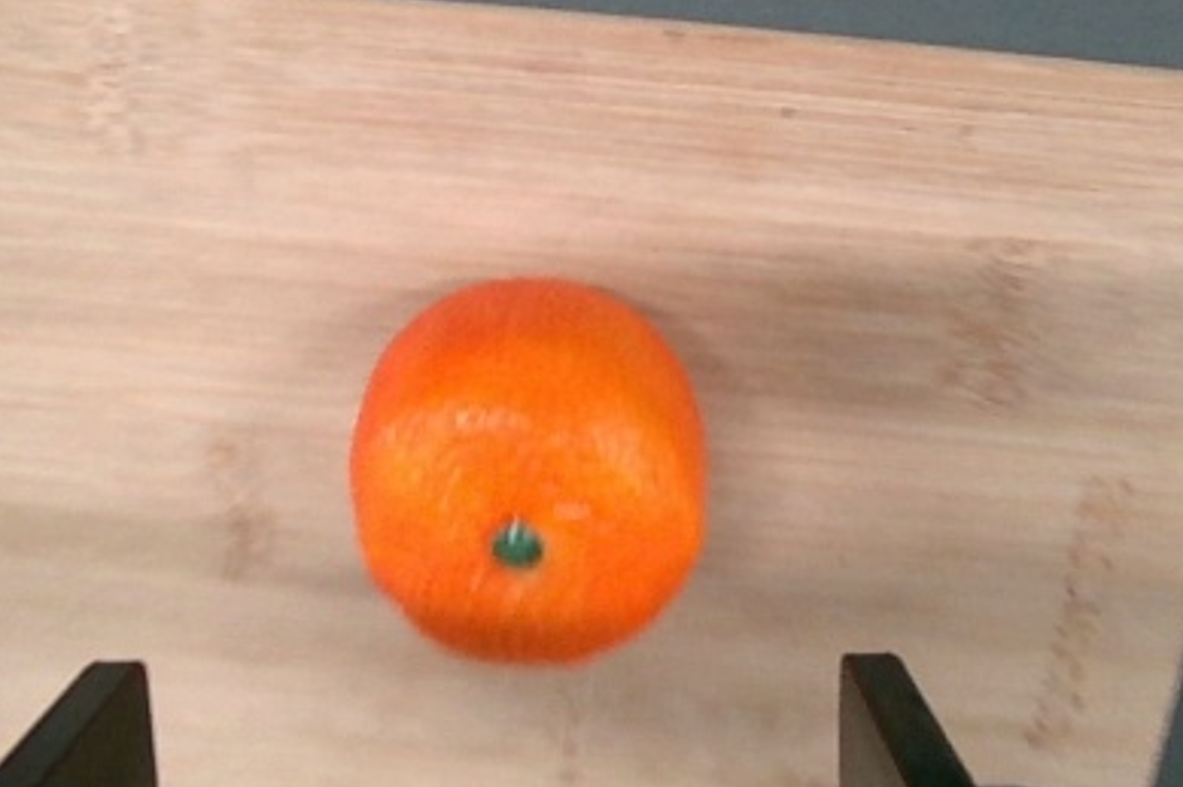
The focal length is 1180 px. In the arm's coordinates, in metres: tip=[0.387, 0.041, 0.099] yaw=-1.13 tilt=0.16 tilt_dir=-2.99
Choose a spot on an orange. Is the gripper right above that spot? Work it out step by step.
Orange: pixel (527, 451)
Going straight down, the gripper lands at: (523, 602)
Gap right in the image ≈ 0.002 m
Gap up in the image ≈ 0.027 m
Image right, in the arm's axes = (cos(yaw), sin(yaw)) = (cos(-1.13), sin(-1.13)) = (0.427, -0.904)
Image up, in the arm's axes = (-sin(yaw), cos(yaw)) = (0.904, 0.427)
Move = gap right × image right + gap up × image up = 0.002 × (0.427, -0.904) + 0.027 × (0.904, 0.427) = (0.025, 0.010) m
Goal = tip + move = (0.387, 0.041) + (0.025, 0.010) = (0.412, 0.051) m
Distance to move = √(0.025² + 0.010²) = 0.027 m
Lined up (within 0.02 m)? 0.027 ≥ 0.02, so no
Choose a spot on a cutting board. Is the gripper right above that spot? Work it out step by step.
Cutting board: pixel (74, 244)
Going straight down, the gripper lands at: (523, 602)
Gap right in the image ≈ -0.097 m
Gap up in the image ≈ 0.052 m
Image right, in the arm's axes = (cos(yaw), sin(yaw)) = (cos(-1.13), sin(-1.13)) = (0.427, -0.904)
Image up, in the arm's axes = (-sin(yaw), cos(yaw)) = (0.904, 0.427)
Move = gap right × image right + gap up × image up = -0.097 × (0.427, -0.904) + 0.052 × (0.904, 0.427) = (0.006, 0.110) m
Goal = tip + move = (0.387, 0.041) + (0.006, 0.110) = (0.393, 0.151) m
Distance to move = √(0.006² + 0.110²) = 0.110 m
Lined up (within 0.02 m)? 0.110 ≥ 0.02, so no
